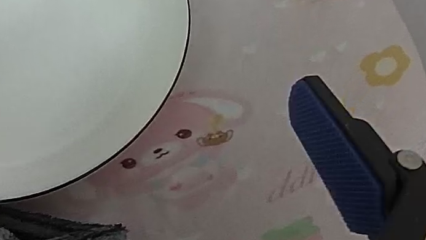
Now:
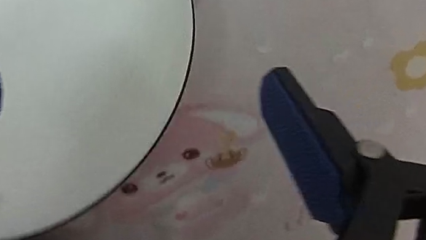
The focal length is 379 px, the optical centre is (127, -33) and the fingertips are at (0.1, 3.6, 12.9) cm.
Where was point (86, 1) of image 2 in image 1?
[92, 2]
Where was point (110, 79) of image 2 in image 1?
[112, 69]
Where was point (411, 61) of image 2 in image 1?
[380, 62]
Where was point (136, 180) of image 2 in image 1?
[134, 155]
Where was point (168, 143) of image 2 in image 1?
[163, 124]
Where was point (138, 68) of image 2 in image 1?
[137, 61]
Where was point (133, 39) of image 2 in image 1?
[133, 36]
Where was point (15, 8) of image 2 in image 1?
[25, 7]
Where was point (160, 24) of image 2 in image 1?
[158, 24]
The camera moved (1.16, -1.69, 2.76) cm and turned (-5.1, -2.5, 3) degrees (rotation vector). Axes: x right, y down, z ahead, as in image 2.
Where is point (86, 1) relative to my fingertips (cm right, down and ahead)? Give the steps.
In image 1: (92, 2)
Lens distortion: small
Corrected for the turn = (92, 2) rotated by (5.1, 2.5, -3) degrees = (110, -31)
Disparity in y = -31 - 1 = -32 px
Pixels from centre = -31 - (-33) = 2 px
Depth = (focal length × move down - pixels from centre × move ahead) / disparity = (379 × (-1.69) - 2 × 2.76) / (-32) = (-640.51 - 5.52) / (-32) = -646.03 / (-32) = 20.2 cm
Right of the camera = (x - centre x) × depth / focal length = (86 - 127) × 20.2 / 379 = -2.2 cm
Down from the camera = (y - centre y) × depth / focal length = (1 - (-33)) × 20.2 / 379 = 1.8 cm
From the fingertips = (right, down, depth) - fingertips = (-2.2, 1.8, 20.2) - (0.1, 3.6, 12.9) = (-2.3, -1.8, 7.3) cm
Between the fingers? no
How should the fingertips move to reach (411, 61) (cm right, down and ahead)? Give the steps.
In image 1: (380, 62)
Lens distortion: too large to triangulate
Estimated depth ≈ 15.2 cm
Right of the camera ≈ 14.9 cm
Down from the camera ≈ 4.9 cm
From the fingertips = (right, down, depth) - fingertips = (14.9, 4.9, 15.2) - (0.1, 3.6, 12.9) = (14.8, 1.3, 2.3) cm
Between the fingers? no
